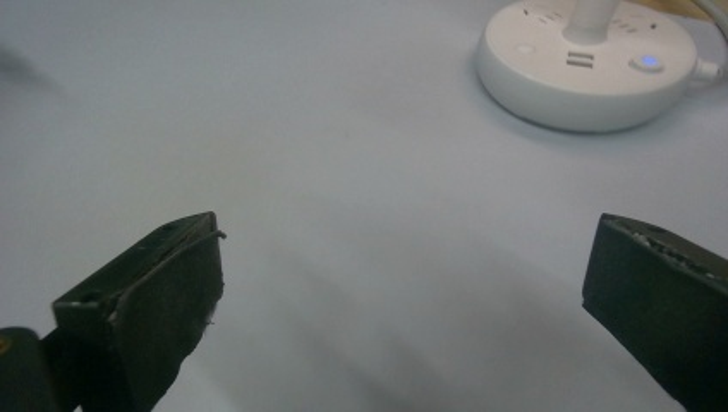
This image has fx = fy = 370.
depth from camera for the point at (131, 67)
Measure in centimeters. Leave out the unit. 29.2
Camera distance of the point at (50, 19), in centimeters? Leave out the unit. 35.3
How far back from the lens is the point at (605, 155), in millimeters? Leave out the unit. 204
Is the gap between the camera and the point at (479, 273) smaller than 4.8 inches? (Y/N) N.
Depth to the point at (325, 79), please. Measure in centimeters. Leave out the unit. 26.5
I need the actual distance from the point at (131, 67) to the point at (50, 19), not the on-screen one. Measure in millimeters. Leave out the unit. 146
